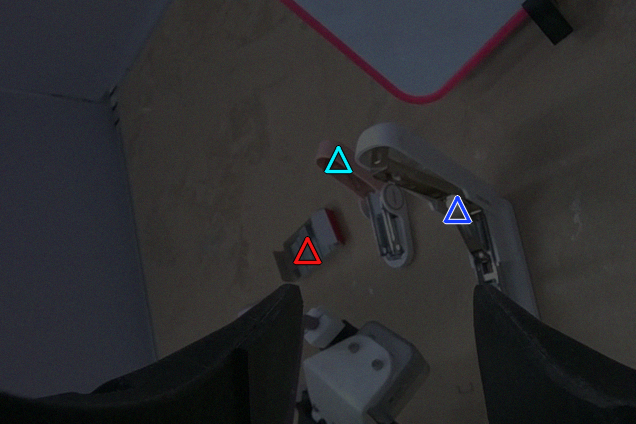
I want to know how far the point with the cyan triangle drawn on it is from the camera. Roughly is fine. 34 cm.
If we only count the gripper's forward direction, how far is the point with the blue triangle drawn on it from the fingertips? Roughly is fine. 12 cm.
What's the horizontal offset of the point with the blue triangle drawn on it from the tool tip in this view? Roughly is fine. 4 cm to the right.
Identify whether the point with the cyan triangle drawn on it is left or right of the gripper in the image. Left.
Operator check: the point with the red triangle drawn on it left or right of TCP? Left.
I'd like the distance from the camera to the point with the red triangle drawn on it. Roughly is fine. 46 cm.
